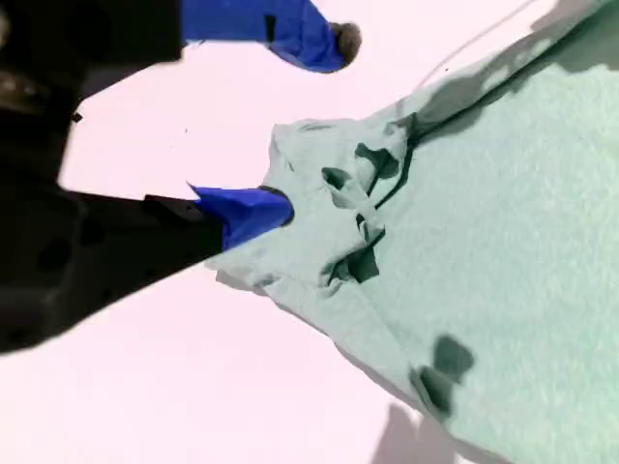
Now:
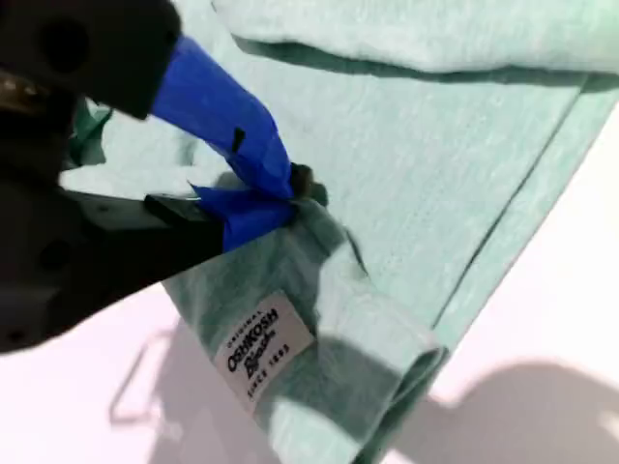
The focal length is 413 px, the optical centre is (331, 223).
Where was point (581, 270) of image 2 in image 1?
out of view
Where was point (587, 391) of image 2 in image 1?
out of view
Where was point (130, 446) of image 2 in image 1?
out of view
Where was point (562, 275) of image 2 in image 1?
out of view
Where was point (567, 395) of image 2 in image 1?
out of view
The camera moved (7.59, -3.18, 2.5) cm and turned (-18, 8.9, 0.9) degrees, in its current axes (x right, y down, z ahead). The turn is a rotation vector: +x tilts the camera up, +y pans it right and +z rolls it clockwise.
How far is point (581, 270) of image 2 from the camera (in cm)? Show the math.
Same point in image 1: out of view, so can't triangulate
Depth ≈ 8.8 cm
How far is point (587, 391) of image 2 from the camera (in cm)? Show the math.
Same point in image 1: out of view, so can't triangulate
Depth ≈ 8.3 cm
